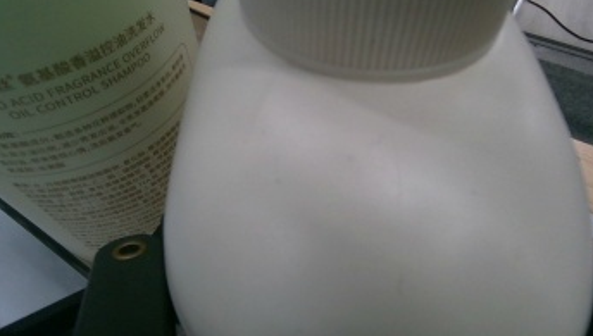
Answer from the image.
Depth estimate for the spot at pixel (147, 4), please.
About 0.085 m
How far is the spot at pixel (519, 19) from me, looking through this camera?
About 1.397 m
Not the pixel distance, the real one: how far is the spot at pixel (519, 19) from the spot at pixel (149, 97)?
About 1.676 m
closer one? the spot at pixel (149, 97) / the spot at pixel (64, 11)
The spot at pixel (64, 11)
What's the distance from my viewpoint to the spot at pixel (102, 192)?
About 0.108 m
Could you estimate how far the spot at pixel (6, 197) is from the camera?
About 0.110 m
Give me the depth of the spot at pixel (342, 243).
About 0.056 m
